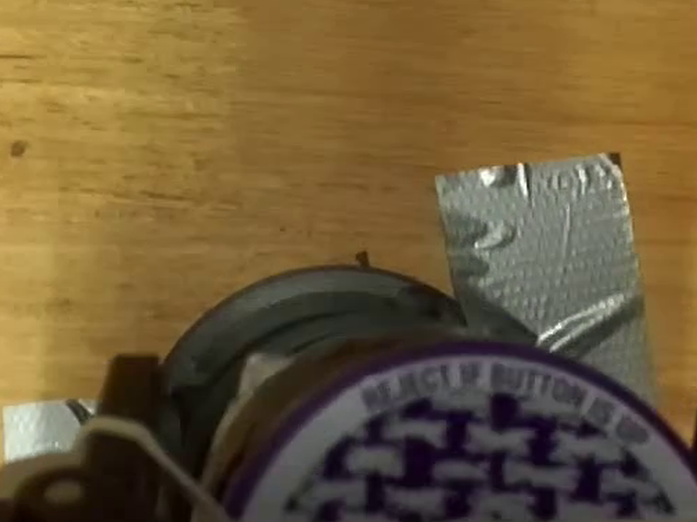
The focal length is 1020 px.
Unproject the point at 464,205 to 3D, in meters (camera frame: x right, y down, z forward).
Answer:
(0.029, -0.014, 0.263)

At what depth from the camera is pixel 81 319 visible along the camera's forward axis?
25.2cm

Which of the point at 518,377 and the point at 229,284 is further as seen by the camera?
the point at 229,284

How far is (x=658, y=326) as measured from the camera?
0.880ft

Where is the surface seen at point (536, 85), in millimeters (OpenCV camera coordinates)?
(48, -45, 268)

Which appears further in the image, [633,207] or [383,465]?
[633,207]

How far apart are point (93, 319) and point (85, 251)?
0.057 feet

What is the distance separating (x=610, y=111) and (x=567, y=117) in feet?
0.04

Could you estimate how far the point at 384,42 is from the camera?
26.3 centimetres

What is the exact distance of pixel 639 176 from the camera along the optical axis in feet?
0.88

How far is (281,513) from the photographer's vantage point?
0.14 m

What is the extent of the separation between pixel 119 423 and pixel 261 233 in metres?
0.13

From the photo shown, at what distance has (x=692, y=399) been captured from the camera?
0.27 m

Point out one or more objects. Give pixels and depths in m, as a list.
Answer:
- purple-topped dark bottle (499, 450): 0.143 m

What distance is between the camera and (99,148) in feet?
0.83

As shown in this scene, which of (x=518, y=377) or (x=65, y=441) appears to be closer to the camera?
(x=518, y=377)

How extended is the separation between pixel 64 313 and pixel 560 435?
14.7 centimetres

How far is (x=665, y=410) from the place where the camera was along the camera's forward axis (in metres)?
0.27
